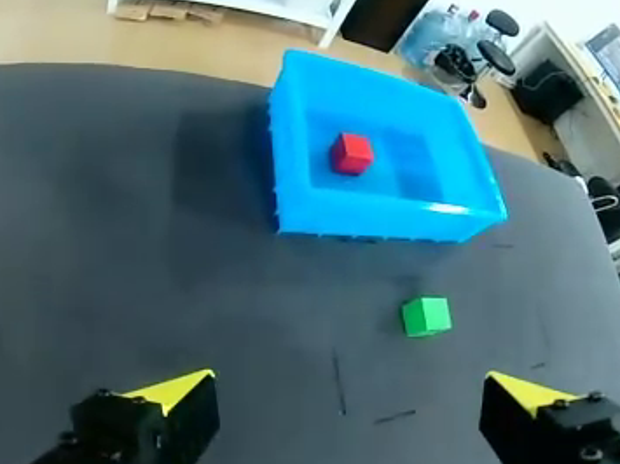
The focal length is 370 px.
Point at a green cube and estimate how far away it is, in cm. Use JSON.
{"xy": [427, 314], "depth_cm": 30.3}
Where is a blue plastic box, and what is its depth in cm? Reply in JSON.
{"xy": [427, 191], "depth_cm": 41.4}
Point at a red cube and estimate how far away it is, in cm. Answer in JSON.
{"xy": [353, 156], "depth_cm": 33.9}
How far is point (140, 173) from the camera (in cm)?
26.7
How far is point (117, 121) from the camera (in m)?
0.274
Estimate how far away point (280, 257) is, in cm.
29.6
